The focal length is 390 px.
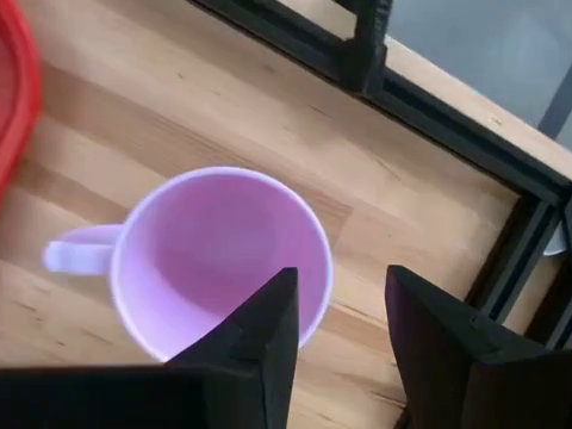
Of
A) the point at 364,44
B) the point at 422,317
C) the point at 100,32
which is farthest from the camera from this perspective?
the point at 100,32

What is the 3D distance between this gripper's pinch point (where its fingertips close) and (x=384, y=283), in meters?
0.16

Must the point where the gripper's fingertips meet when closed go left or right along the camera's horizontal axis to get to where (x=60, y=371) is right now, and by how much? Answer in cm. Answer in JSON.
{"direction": "left", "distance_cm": 3.7}

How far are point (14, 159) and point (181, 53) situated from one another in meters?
0.11

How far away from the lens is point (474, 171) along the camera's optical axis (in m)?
0.25

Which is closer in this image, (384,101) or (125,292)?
(125,292)

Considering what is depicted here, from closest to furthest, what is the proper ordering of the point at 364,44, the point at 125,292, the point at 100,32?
the point at 125,292 → the point at 364,44 → the point at 100,32

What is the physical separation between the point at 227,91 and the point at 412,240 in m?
0.15

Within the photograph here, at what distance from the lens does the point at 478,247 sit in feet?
0.85

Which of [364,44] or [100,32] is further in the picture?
[100,32]

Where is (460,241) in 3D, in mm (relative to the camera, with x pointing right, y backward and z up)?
(119, -257, -18)

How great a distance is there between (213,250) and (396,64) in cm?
16.0

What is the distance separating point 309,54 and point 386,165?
0.08 meters

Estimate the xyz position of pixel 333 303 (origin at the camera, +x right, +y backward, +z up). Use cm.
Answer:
(3.1, -25.4, -5.9)

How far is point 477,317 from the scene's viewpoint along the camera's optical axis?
0.07 m

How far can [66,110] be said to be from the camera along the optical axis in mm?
230

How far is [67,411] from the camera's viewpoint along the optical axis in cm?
3.7

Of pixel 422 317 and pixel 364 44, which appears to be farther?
pixel 364 44

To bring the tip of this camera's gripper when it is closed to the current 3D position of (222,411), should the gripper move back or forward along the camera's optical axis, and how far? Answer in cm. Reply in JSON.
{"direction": "back", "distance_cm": 6.5}

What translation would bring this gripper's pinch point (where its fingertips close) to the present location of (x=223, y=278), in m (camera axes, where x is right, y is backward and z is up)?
(-0.053, -0.124, -0.019)

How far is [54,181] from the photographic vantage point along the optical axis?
233 millimetres

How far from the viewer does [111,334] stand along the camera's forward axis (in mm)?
245

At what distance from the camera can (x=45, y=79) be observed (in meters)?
0.23

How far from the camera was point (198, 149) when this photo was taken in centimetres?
23.8

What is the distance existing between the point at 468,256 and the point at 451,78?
0.393 ft

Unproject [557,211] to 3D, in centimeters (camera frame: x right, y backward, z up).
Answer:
(17.1, -23.5, 0.2)

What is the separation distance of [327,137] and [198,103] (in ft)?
0.27
